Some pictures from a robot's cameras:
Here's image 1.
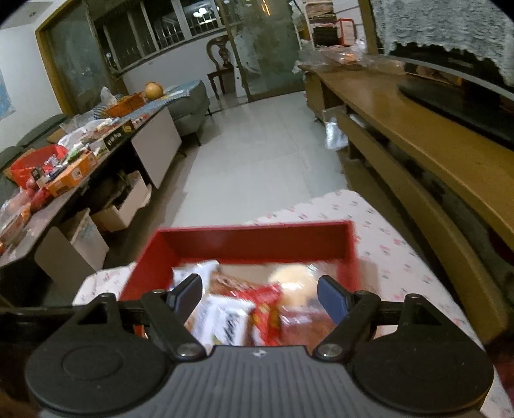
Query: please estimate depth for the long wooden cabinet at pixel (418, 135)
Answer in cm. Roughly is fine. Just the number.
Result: 29
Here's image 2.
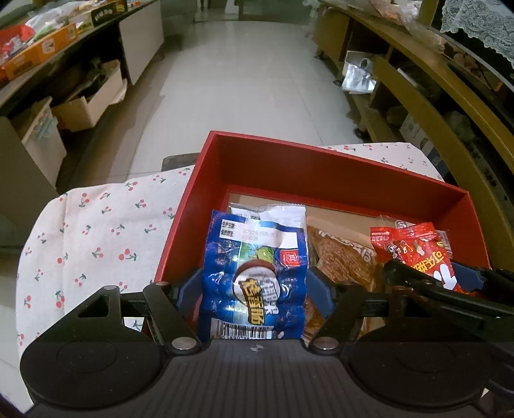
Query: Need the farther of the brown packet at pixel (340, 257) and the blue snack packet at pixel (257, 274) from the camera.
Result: brown packet
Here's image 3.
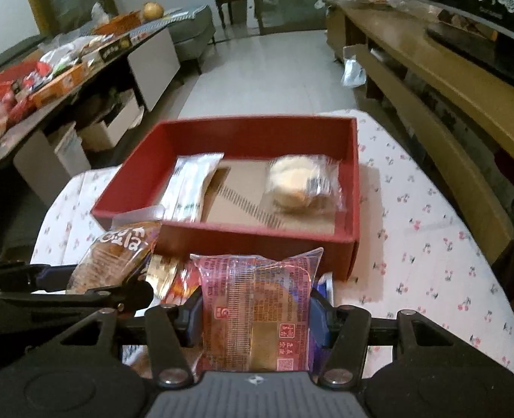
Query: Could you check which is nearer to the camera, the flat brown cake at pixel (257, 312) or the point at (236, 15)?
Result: flat brown cake at pixel (257, 312)
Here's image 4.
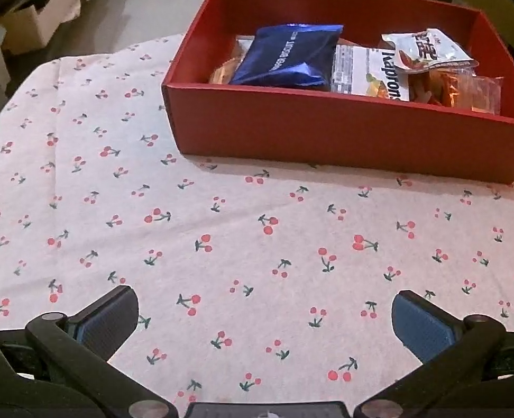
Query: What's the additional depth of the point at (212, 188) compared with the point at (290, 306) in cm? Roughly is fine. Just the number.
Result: 5
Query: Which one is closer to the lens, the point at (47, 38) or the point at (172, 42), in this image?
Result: point at (172, 42)
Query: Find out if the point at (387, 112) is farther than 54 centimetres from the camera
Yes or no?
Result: No
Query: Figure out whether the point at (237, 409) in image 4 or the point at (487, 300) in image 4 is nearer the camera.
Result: point at (237, 409) in image 4
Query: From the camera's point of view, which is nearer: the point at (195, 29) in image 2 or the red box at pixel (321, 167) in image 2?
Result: red box at pixel (321, 167) in image 2
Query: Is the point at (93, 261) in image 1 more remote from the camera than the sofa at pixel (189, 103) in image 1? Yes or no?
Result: No
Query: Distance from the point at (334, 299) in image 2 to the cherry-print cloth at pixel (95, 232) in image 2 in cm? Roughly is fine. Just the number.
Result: 23
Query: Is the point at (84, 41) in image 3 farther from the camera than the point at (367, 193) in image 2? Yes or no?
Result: Yes
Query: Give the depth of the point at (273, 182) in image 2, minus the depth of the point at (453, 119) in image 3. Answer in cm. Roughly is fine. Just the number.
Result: -12
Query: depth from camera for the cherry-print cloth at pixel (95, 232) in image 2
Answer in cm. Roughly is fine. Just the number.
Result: 20
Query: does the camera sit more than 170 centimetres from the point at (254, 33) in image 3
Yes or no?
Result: Yes
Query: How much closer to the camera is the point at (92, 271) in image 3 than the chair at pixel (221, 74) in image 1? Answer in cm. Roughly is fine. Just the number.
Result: 272
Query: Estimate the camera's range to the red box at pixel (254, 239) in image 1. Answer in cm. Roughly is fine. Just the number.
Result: 31
